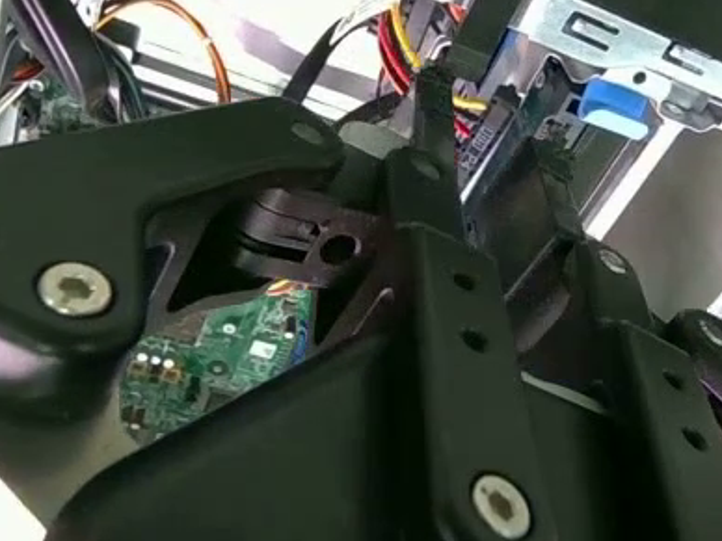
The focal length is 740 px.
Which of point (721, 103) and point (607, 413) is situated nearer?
point (607, 413)

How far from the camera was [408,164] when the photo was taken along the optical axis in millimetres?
117

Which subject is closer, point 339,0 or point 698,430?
point 698,430

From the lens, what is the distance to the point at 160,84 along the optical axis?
0.334m

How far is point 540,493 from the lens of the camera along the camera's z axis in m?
0.068

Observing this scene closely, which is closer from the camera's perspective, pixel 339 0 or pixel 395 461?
pixel 395 461

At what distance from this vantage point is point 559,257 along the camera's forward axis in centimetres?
12.5

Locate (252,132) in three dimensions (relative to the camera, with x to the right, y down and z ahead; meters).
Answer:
(-0.015, -0.019, 0.102)

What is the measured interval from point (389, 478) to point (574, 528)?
0.020m

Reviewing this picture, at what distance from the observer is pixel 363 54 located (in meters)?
0.329

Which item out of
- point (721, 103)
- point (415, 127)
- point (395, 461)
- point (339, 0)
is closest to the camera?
point (395, 461)

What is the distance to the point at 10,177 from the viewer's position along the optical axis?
0.253 feet

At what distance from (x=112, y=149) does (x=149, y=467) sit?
0.040 m

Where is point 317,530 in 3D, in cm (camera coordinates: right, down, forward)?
(-0.4, 2.2, 6.4)

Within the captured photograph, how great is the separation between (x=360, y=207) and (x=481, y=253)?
23mm

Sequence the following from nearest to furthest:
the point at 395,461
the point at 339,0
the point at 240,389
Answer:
1. the point at 395,461
2. the point at 339,0
3. the point at 240,389

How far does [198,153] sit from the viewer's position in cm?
9.4

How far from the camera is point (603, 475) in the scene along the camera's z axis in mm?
83

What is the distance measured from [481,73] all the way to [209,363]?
1.042ft

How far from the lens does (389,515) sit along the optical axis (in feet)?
0.223

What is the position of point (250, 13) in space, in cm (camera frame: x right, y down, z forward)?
(-4.8, -11.1, 31.6)

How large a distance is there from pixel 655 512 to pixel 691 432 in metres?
0.014

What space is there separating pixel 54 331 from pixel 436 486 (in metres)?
0.035
